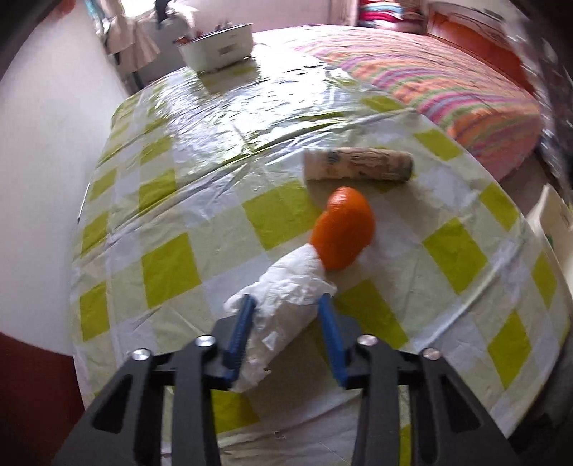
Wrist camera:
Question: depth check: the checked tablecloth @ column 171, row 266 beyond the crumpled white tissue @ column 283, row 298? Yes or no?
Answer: yes

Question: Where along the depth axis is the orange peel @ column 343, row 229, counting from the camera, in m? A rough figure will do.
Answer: 0.13 metres

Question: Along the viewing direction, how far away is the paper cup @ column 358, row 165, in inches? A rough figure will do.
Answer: 7 inches

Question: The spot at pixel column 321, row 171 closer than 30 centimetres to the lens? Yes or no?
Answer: yes

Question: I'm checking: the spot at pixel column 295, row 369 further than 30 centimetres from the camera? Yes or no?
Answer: no

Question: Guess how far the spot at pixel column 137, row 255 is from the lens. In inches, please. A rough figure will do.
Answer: 7 inches

